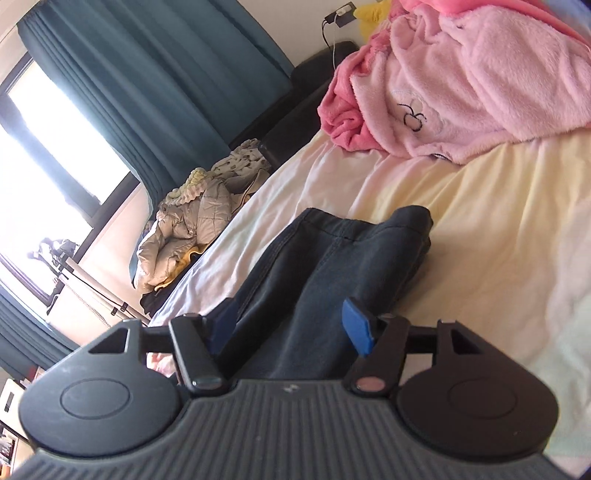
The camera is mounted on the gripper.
Question: I'm wondering how far the point at column 463, row 288 is from the point at column 144, row 162. Give it in centimetres. Round it.
Answer: 153

Question: Depth reading at the point at column 213, row 74? Give it in centimetres. Round it.
Answer: 141

Question: Which is closer to the camera if you compare the point at column 194, row 246 and the point at column 420, row 233?
Answer: point at column 420, row 233

Question: i need the depth for the point at column 89, row 65
Give it in centimetres. Round it.
Answer: 103

